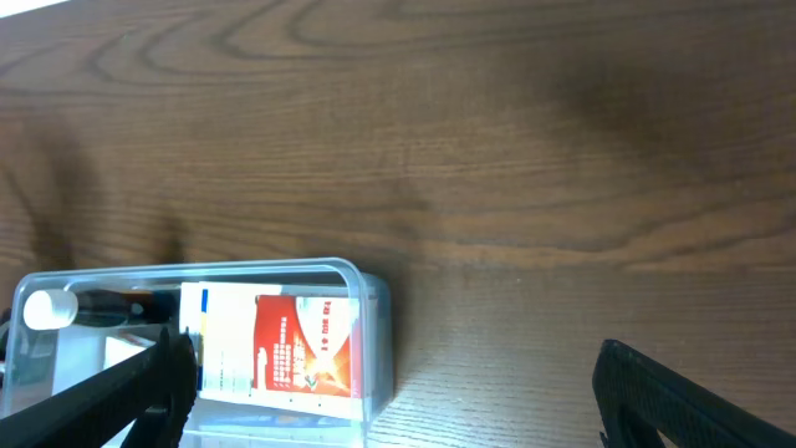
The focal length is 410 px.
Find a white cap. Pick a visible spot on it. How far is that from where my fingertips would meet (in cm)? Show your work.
Where the fingertips would meet: pixel (393, 370), depth ≈ 9.5 cm
White cap: pixel (51, 305), depth ≈ 30.2 cm
Ahead = object depth − fingertip depth = 30.2 − 9.5 = 20.7 cm
Right of the fingertips ≈ -25.9 cm
Down from the fingertips ≈ 2.8 cm
Straight-line distance = √(ahead² + right² + down²) = √(20.7² + (-25.9)² + 2.8²) = 33.3 cm
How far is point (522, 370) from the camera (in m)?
0.30
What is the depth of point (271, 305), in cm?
30.3
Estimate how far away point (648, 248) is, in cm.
28.8
